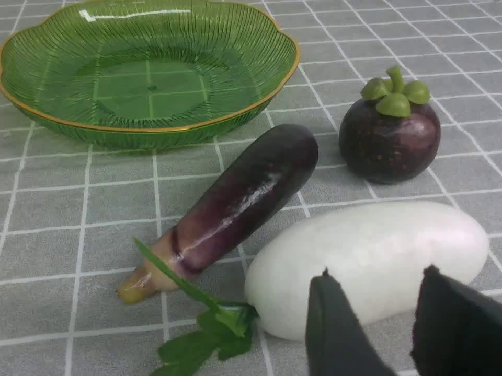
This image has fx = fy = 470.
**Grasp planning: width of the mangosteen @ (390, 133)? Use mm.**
62 mm, roughly.

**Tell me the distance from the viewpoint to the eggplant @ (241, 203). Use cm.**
The depth is 27.2 cm.

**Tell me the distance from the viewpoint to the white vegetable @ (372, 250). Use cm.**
Its depth is about 21.6 cm.

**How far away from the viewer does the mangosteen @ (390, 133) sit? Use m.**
0.298 m or so.

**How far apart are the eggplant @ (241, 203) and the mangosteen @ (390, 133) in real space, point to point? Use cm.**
~10.8 cm

